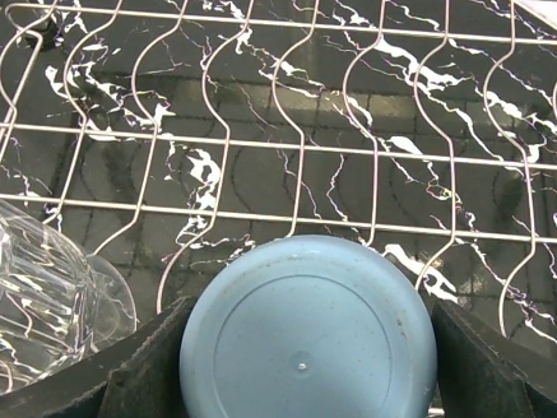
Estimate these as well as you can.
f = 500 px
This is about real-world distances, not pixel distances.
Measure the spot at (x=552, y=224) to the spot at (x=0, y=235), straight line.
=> Taking depth into account, the spot at (x=552, y=224) and the spot at (x=0, y=235) are 27.3 centimetres apart.
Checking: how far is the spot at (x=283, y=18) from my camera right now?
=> The depth of the spot at (x=283, y=18) is 36.2 centimetres.
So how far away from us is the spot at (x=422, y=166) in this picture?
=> In this image, the depth of the spot at (x=422, y=166) is roughly 30.2 centimetres.
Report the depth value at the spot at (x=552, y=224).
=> From the viewpoint of this photo, the spot at (x=552, y=224) is 27.9 centimetres away.
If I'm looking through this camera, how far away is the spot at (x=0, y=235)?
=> Judging by eye, the spot at (x=0, y=235) is 14.8 centimetres from the camera.
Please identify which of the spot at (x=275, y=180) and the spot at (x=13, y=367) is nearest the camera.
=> Comparing the spot at (x=275, y=180) with the spot at (x=13, y=367), the nearer to the camera is the spot at (x=13, y=367).
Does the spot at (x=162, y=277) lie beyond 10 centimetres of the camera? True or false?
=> True.
